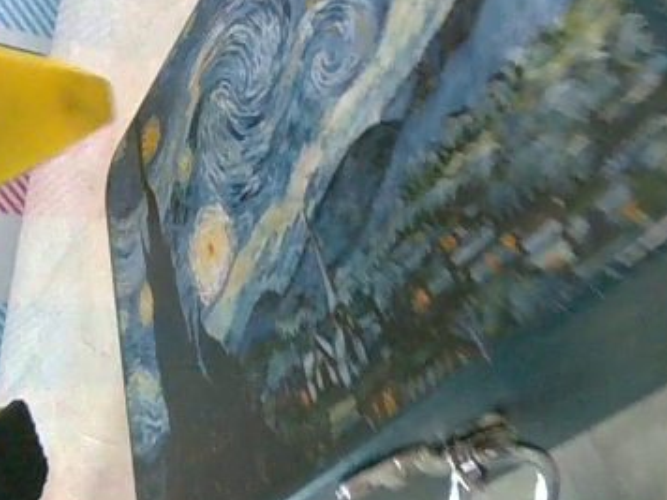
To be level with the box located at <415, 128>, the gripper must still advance four centimetres.
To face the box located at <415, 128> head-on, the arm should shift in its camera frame up.
